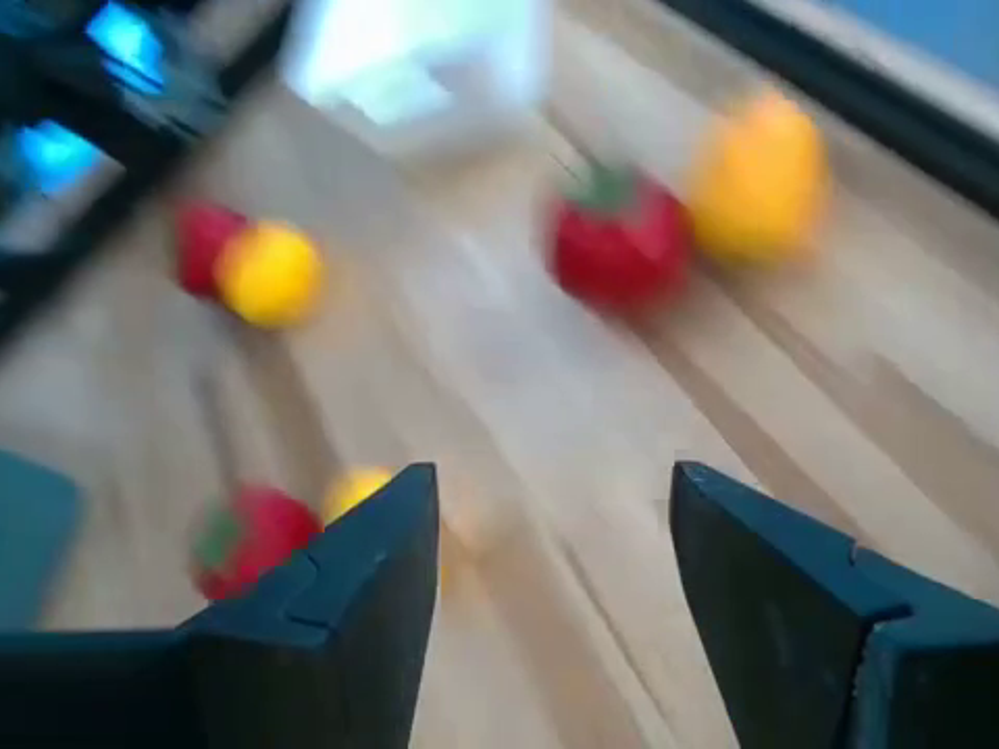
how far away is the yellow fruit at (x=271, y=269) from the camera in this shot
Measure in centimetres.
approximately 44 cm
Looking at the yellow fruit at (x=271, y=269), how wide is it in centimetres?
approximately 7 cm
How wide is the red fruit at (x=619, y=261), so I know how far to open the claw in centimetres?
approximately 6 cm
